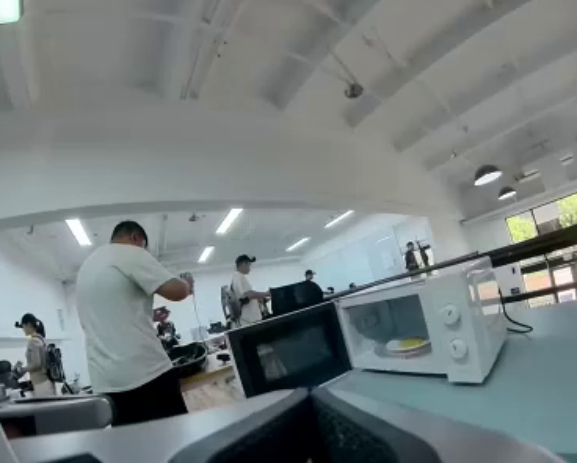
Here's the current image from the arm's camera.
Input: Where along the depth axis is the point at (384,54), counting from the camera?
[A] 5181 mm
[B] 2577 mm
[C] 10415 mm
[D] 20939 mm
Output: [B]
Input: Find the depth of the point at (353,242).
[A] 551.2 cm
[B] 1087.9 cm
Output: [A]
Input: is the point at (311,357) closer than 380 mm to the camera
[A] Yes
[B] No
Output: [B]
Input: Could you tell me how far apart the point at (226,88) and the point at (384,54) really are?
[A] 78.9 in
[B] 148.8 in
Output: [A]
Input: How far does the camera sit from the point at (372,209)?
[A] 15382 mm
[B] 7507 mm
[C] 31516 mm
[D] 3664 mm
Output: [D]
